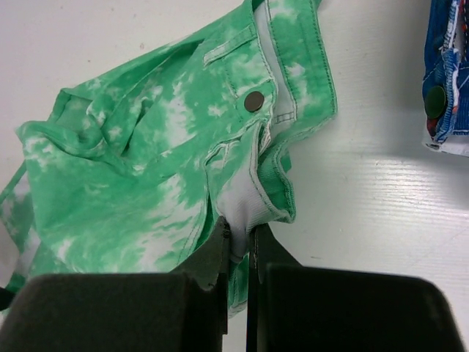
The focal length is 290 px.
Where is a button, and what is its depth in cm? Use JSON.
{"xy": [435, 99], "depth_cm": 18.4}
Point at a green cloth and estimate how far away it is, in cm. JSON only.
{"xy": [149, 150], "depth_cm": 33.1}
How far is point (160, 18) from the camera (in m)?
0.378
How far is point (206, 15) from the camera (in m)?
0.354
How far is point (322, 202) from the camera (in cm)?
30.2
